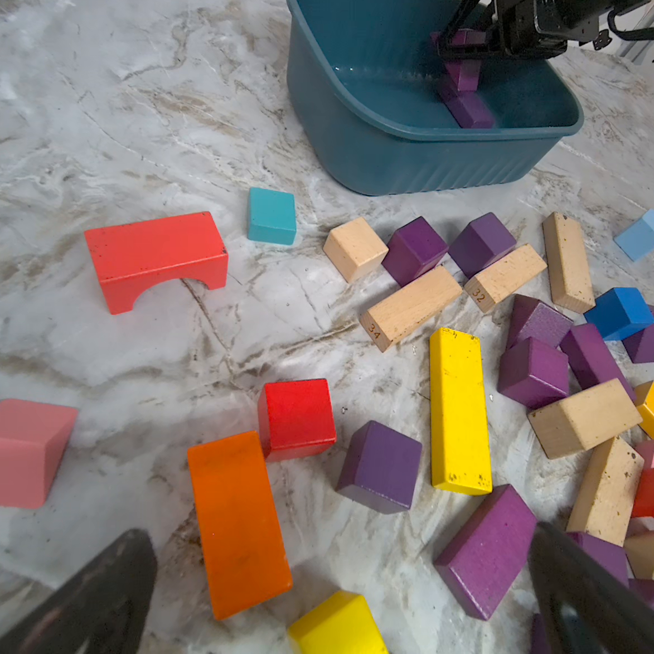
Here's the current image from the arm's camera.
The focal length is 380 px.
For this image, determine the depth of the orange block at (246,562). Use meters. Around 0.14 m.
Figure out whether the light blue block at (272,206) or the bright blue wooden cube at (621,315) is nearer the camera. The light blue block sits closer.
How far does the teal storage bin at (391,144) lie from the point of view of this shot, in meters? Somewhere near 0.24 m.
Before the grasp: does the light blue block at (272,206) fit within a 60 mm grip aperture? yes
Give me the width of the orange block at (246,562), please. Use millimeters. Somewhere near 28 mm.
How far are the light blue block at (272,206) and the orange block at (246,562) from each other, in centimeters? Around 18 cm.
